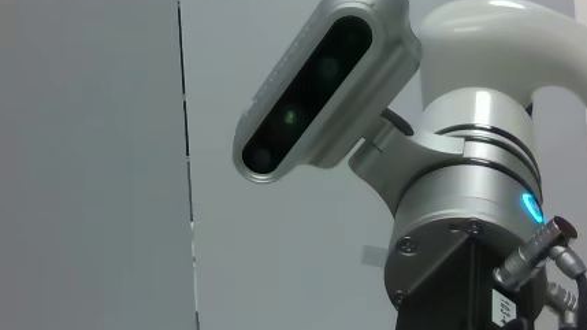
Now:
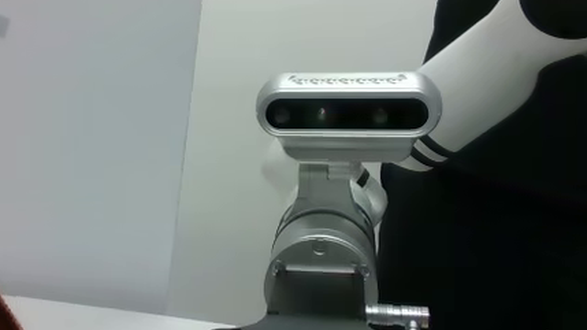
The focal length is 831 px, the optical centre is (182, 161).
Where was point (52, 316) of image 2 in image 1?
out of view
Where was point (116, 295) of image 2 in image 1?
out of view
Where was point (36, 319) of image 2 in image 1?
out of view
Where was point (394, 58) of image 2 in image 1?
out of view
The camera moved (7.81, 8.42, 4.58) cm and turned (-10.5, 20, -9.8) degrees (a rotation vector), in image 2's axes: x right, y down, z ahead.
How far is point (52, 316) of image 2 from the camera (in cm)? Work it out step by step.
Same point in image 1: out of view, so can't triangulate
Estimated depth ~ 80.0 cm
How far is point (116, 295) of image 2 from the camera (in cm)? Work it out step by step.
Same point in image 1: out of view, so can't triangulate
Estimated depth ~ 85.7 cm
